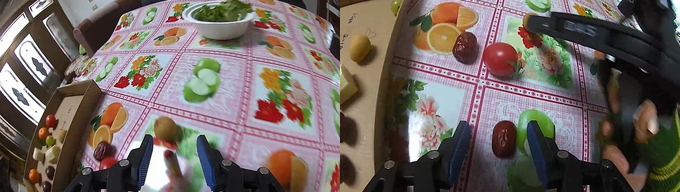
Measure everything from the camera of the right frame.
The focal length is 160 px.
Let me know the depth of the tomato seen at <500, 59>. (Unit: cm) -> approximately 13.3 cm
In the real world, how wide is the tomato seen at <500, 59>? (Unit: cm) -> approximately 3.0 cm
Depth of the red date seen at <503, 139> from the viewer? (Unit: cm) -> approximately 11.5 cm
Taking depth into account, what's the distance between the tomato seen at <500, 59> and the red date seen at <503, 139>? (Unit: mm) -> approximately 66 mm
